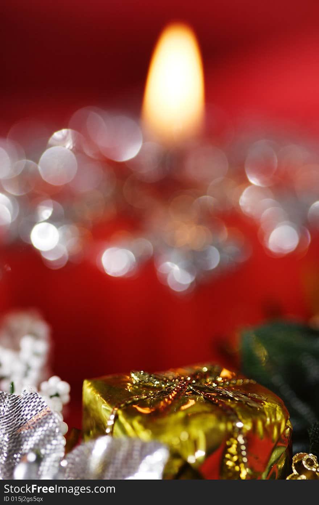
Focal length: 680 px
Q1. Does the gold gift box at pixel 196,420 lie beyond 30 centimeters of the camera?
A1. No.

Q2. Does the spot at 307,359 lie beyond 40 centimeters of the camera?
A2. No.

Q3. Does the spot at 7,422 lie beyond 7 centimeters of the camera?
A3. Yes.

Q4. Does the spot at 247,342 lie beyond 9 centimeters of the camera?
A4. Yes.

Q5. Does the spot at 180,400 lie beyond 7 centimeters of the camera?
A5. Yes.

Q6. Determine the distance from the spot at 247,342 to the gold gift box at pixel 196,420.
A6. Around 5.2 centimeters.

